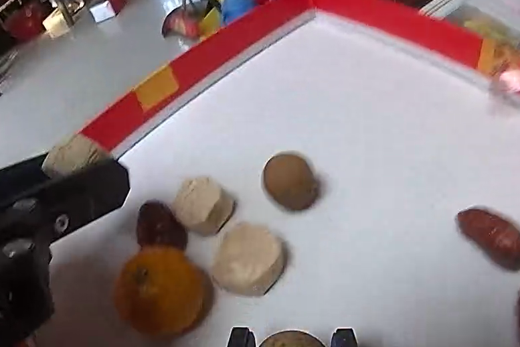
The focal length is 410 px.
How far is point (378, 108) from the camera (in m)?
0.20
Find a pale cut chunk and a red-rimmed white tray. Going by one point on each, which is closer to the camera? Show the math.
Pale cut chunk: at (202, 205), depth ≈ 16.3 cm
Red-rimmed white tray: at (362, 84), depth ≈ 21.1 cm
Comparison: 16.3 < 21.1
Answer: pale cut chunk
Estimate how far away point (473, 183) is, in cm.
16.6
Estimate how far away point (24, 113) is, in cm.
202.0
